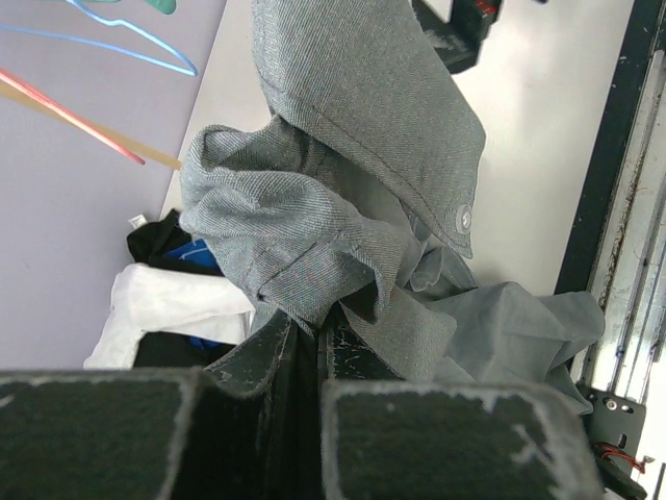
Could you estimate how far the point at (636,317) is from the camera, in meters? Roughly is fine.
0.47 meters

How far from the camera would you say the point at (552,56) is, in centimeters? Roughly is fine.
55 centimeters

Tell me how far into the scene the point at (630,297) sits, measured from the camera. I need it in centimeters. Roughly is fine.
47 centimeters

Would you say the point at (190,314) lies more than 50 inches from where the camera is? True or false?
false

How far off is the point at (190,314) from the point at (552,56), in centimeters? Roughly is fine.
62 centimeters

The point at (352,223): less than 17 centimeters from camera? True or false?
true

